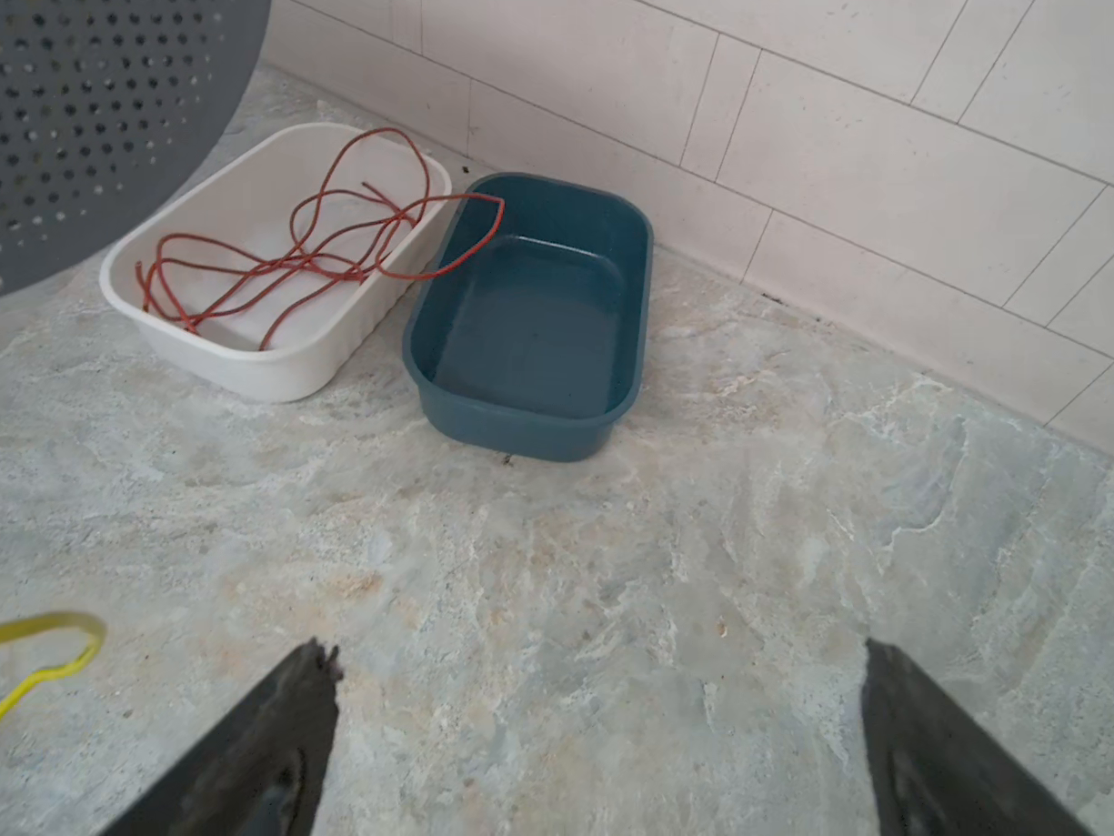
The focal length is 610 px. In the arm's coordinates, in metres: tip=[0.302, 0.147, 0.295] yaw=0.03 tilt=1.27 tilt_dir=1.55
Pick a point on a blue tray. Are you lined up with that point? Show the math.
Blue tray: pixel (507, 425)
Where the gripper would land if lowered straight down: below the picture
Offset right in the picture ≈ -0.018 m
Offset up in the picture ≈ 0.212 m
Picture right, in the arm's axes = (cos(yaw), sin(yaw)) = (cos(0.03), sin(0.03)) = (1.000, 0.030)
Picture up, in the arm's axes = (-sin(yaw), cos(yaw)) = (-0.030, 1.000)
Move = offset right * picture right + offset up * picture up = -0.018 * (1.000, 0.030) + 0.212 * (-0.030, 1.000) = (-0.024, 0.211) m
Target = tip + move = (0.302, 0.147) + (-0.024, 0.211) = (0.278, 0.358) m
Distance to move = sqrt((-0.024)^2 + 0.211^2) = 0.212 m
Lined up (within 0.02 m)? 0.212 >= 0.02, so no
